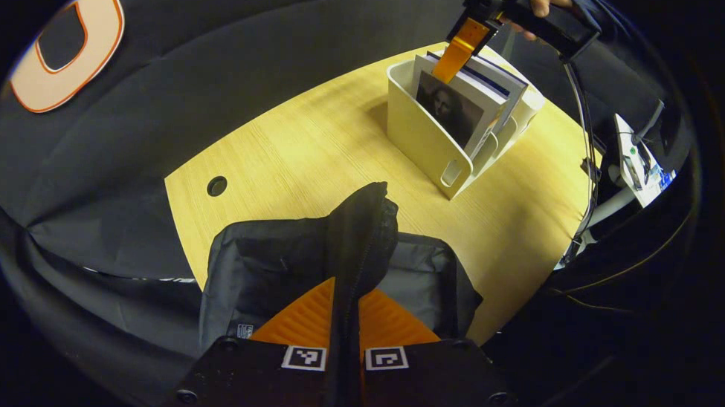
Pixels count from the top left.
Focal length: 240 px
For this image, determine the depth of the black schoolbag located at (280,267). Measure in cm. Looks like 36.1 centimetres.
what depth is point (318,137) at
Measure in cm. Point (318,137) sits about 53.7 centimetres away.
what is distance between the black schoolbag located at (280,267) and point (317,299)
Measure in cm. Just about 27.6 centimetres.
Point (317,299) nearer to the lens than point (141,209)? yes
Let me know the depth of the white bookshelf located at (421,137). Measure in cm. That's 41.5 centimetres.
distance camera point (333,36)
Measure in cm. Around 43.2 centimetres.
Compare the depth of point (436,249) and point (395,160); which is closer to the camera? Point (436,249) is the nearer one.
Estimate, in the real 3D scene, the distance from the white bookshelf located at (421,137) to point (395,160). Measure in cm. About 10.7 centimetres, straight-line.
